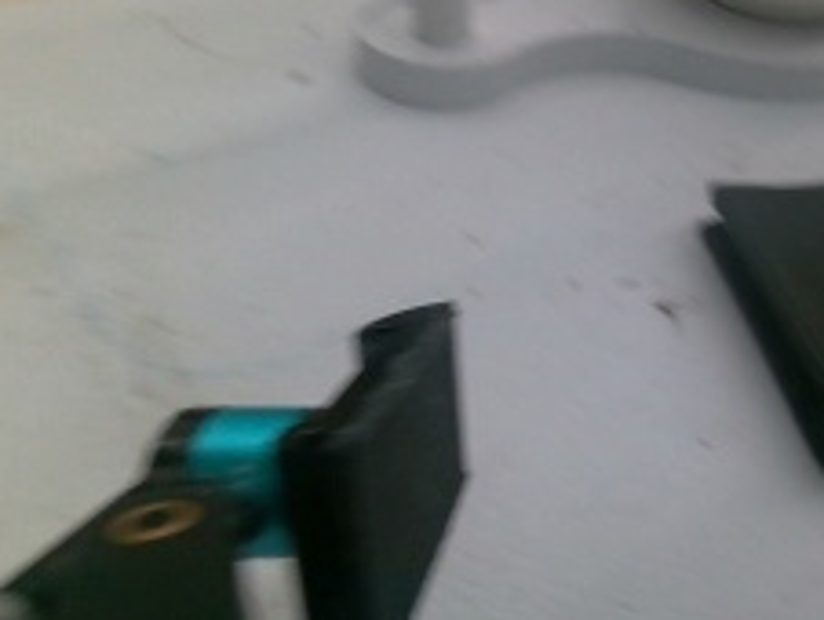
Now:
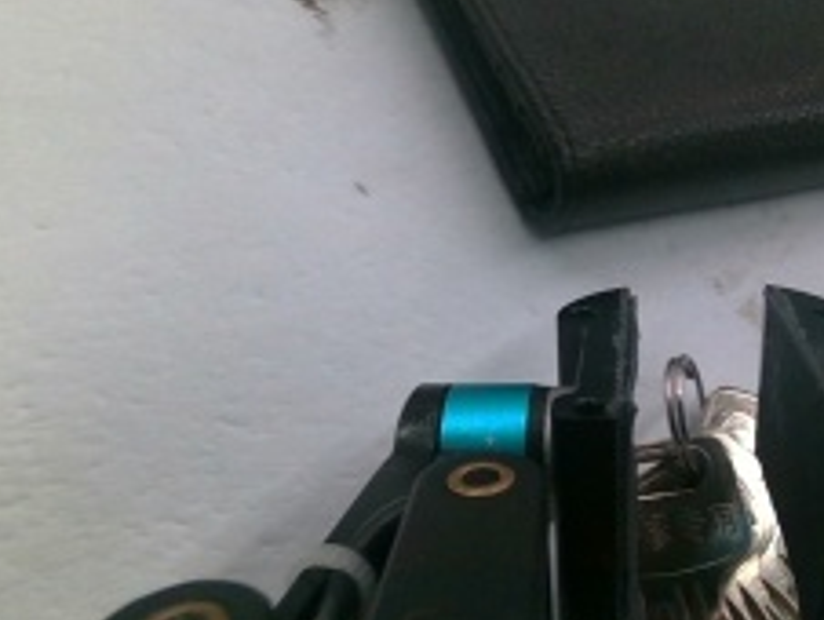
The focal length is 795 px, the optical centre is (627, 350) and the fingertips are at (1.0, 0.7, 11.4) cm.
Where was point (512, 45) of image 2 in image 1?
[810, 336]
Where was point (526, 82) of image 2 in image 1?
[822, 364]
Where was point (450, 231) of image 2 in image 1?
[766, 474]
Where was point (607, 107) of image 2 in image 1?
out of view
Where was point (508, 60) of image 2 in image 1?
[807, 347]
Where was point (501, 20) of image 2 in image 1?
[800, 317]
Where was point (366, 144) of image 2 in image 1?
[708, 409]
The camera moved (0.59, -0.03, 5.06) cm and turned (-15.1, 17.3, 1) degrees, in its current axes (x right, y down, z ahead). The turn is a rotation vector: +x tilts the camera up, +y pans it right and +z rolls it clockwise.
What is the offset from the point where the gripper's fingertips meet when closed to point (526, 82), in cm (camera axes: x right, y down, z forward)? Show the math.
Same point in image 1: (822, 364)
Lens distortion: small
Without the rotation = (822, 364) rotated by (15.1, -17.3, -1) degrees = (577, 150)
Parallax in y = 150 - 82 = 68 px
Pixels from centre = 150 - 350 = -200 px
Depth = (focal length * move down - pixels from centre * move ahead) / parallax = (795 * (-0.03) - (-200) * 5.06) / 68 = (-23.85 - (-1012)) / 68 = 988.15 / 68 = 14.5 cm
Right of the camera = (x - centre x) * depth / focal length = (526 - 627) * 14.5 / 795 = -1.8 cm
Down from the camera = (y - centre y) * depth / focal length = (82 - 350) * 14.5 / 795 = -4.9 cm
From the fingertips = (right, down, depth) - fingertips = (-1.8, -4.9, 14.5) - (1.0, 0.7, 11.4) = (-2.8, -5.6, 3.1) cm
Would the fingertips close on that exact spot? no
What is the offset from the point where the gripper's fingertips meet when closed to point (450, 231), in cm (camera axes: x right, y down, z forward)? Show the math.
Same point in image 1: (766, 474)
Lens distortion: small
Without the rotation = (766, 474) rotated by (15.1, -17.3, -1) degrees = (523, 261)
Parallax in x = 523 - 450 = 73 px
Pixels from centre = 523 - 627 = -104 px
Depth = (focal length * move right - pixels from centre * move ahead) / parallax = (795 * 0.59 - (-104) * 5.06) / 73 = (469.05 - (-526.24)) / 73 = 995.29 / 73 = 13.6 cm
Right of the camera = (x - centre x) * depth / focal length = (450 - 627) * 13.6 / 795 = -3.0 cm
Down from the camera = (y - centre y) * depth / focal length = (231 - 350) * 13.6 / 795 = -2.0 cm
From the fingertips = (right, down, depth) - fingertips = (-3.0, -2.0, 13.6) - (1.0, 0.7, 11.4) = (-4.0, -2.7, 2.2) cm
Would the fingertips close on that exact spot? no
